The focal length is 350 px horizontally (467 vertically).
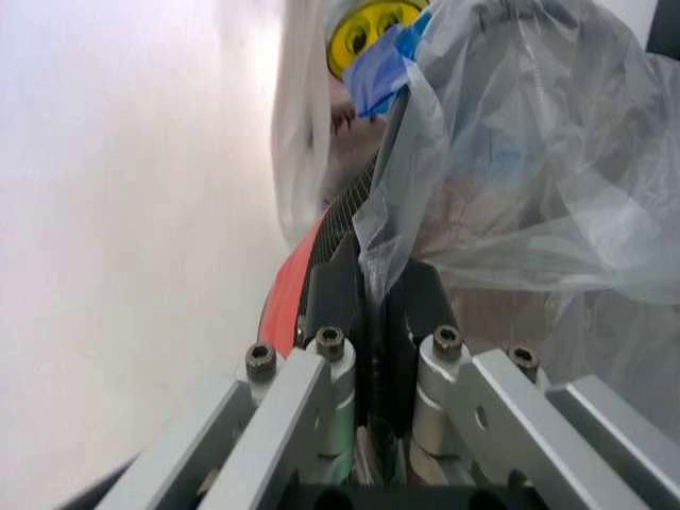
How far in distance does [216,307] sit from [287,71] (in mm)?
263

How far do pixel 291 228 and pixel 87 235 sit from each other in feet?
0.71

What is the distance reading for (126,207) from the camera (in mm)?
364

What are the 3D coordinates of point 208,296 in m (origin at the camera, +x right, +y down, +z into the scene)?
(-0.167, 0.037, 0.445)

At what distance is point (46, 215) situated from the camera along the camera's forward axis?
339mm

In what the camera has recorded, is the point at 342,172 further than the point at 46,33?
Yes

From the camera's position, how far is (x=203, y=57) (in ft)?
1.10

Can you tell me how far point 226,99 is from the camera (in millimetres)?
359

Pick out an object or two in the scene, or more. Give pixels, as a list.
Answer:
- blue handle strip [385, 66]

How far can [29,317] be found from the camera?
371mm

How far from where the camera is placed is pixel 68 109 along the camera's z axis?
31.1cm

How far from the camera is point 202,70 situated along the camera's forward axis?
340 mm

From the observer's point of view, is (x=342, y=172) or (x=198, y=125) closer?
(x=198, y=125)

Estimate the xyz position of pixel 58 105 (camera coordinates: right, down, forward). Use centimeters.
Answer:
(-25.2, -10.3, 30.7)

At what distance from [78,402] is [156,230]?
0.21m

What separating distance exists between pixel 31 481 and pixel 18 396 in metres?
0.12

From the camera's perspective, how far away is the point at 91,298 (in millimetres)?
389

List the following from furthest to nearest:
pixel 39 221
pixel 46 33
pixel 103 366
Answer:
pixel 103 366, pixel 39 221, pixel 46 33
